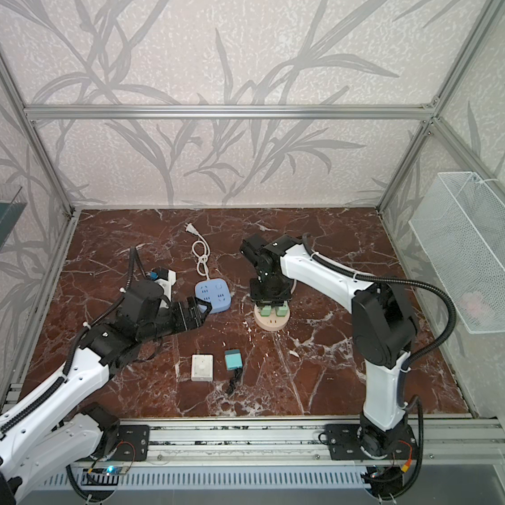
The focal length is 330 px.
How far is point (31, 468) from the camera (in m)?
0.486
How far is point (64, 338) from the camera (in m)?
0.918
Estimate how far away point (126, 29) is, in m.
0.823
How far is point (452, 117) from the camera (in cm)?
93.1
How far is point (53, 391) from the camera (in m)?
0.475
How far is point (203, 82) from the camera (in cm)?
92.5
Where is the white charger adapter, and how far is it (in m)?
(202, 366), 0.840 m
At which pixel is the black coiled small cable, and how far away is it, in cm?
(238, 373), 84.1 cm
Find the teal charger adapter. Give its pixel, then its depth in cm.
(233, 357), 86.9 cm
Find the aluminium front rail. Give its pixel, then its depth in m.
(451, 441), 0.768 m
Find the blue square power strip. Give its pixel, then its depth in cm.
(217, 292), 97.8 cm
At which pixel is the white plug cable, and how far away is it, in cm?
(200, 249), 111.3 cm
